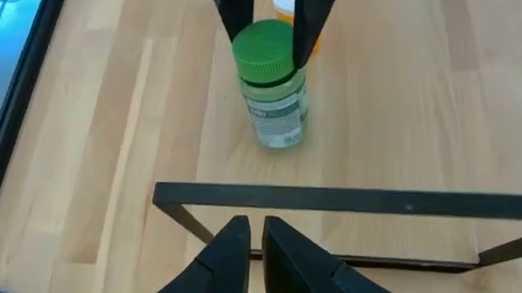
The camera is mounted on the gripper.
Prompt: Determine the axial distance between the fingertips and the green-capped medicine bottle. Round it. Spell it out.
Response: fifteen centimetres

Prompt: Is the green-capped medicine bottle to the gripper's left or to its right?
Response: right

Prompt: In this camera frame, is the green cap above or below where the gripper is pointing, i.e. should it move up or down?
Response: up

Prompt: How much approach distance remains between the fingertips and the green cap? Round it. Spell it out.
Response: sixteen centimetres

